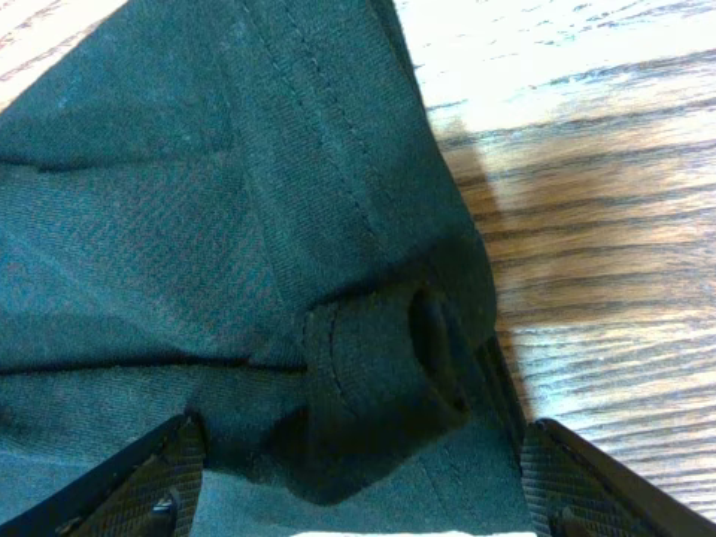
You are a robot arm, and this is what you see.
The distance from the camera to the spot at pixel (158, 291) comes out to 12.3 cm.
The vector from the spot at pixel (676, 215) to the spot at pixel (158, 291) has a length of 12.3 cm.
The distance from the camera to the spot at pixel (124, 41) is 11.4 cm.
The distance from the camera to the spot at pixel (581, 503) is 7.2 cm.
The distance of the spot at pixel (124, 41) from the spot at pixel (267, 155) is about 4.5 cm.
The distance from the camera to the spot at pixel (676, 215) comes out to 10.5 cm.
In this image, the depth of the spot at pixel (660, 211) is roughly 10.6 cm.
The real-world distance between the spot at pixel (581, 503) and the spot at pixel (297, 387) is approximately 6.7 cm.
